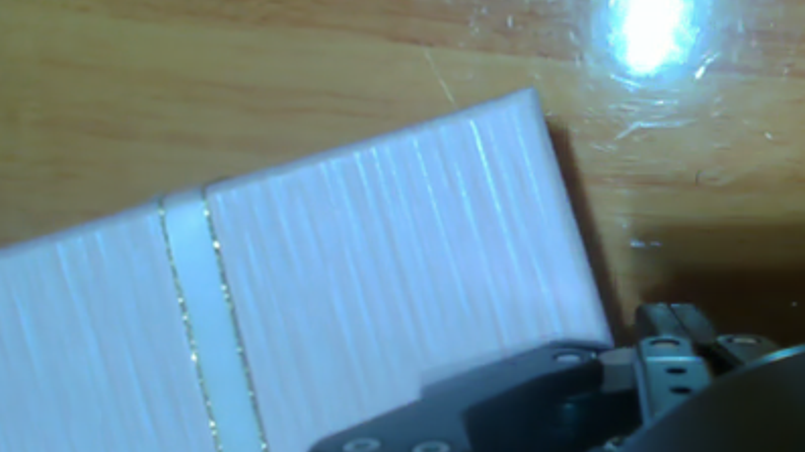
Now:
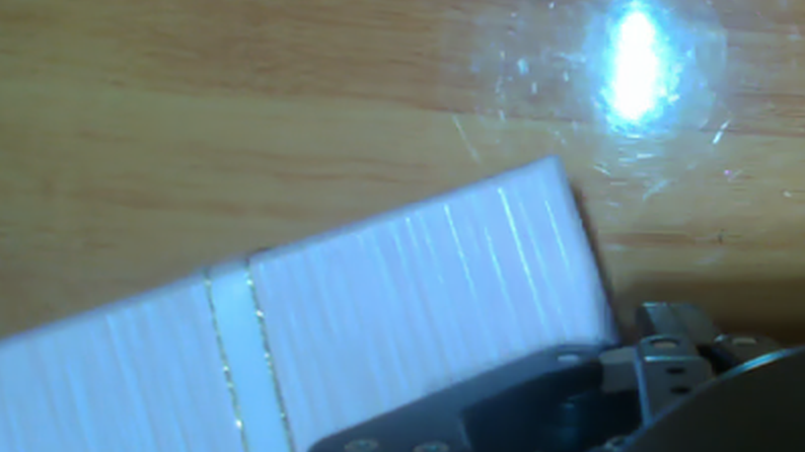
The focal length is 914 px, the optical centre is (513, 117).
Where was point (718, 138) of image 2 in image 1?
[699, 77]
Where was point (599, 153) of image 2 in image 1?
[575, 89]
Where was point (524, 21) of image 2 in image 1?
out of view
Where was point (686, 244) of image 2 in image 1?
[663, 185]
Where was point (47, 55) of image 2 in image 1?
out of view
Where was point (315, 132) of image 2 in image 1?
[283, 63]
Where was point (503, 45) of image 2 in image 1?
out of view
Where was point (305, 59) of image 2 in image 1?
out of view
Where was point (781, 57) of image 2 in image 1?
out of view
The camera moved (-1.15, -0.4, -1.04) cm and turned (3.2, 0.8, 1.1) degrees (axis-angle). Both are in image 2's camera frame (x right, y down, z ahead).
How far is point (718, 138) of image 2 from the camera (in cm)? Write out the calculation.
Match in image 1: (699, 77)
Lens distortion: small
Without the rotation = (699, 77) rotated by (-3.2, -0.8, -1.1) degrees = (685, 125)
Parallax in x = 685 - 718 = -33 px
Pixels from centre = 685 - 513 = 172 px
Depth = (focal length · move right - pixels from centre · move ahead) / parallax = (914 · (-1.15) - 172 · (-1.04)) / (-33) = (-1051.1 - (-178.88)) / (-33) = -872.22 / (-33) = 26.4 cm
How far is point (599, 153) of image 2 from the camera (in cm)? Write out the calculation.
Match in image 1: (575, 89)
Lens distortion: small
Without the rotation = (575, 89) rotated by (-3.2, -0.8, -1.1) degrees = (562, 139)
Parallax in x = 562 - 599 = -37 px
Pixels from centre = 562 - 513 = 49 px
Depth = (focal length · move right - pixels from centre · move ahead) / parallax = (914 · (-1.15) - 49 · (-1.04)) / (-37) = (-1051.1 - (-50.96)) / (-37) = -1000.14 / (-37) = 27.0 cm
